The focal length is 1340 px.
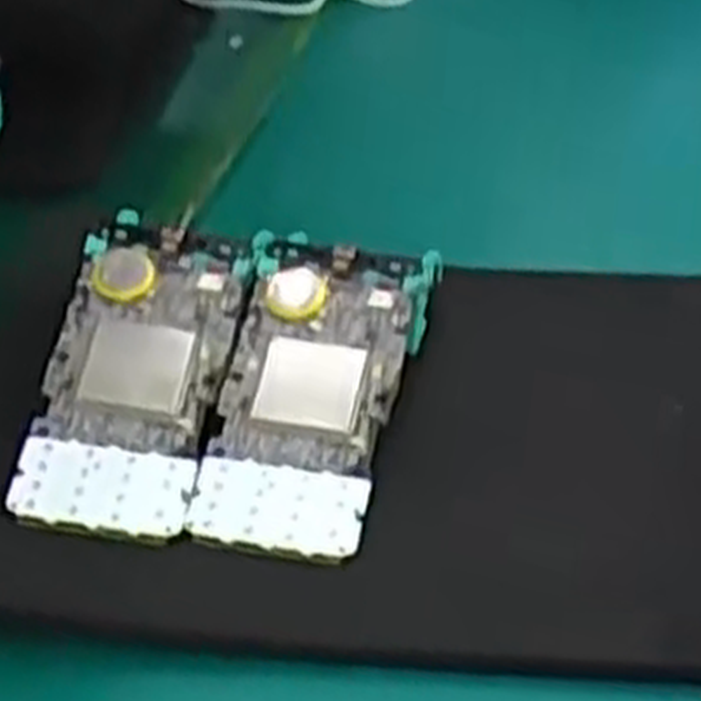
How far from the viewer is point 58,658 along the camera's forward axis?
1.550 feet

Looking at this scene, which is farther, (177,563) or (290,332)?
(290,332)

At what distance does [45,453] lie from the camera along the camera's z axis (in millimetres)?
516

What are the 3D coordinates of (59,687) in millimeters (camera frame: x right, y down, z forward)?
(-102, 118, 469)

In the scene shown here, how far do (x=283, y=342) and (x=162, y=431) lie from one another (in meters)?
0.061

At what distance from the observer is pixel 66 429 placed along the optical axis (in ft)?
1.717

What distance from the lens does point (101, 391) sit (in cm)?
52.9

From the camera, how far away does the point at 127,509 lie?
0.505 m

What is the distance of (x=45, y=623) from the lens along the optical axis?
47.5 cm

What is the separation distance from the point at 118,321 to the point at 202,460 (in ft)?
0.234

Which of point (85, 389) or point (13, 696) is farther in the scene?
point (85, 389)

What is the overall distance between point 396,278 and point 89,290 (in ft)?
0.411

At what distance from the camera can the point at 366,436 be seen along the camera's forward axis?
1.703ft

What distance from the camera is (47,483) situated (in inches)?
20.00

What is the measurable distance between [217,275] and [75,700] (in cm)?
18.6

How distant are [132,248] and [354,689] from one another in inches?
8.29

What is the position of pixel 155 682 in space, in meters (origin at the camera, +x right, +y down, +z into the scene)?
(-0.069, 0.117, 0.471)

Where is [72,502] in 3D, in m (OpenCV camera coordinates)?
(-0.103, 0.057, 0.504)

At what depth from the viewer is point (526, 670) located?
45.4 cm

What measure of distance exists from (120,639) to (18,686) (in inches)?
1.51
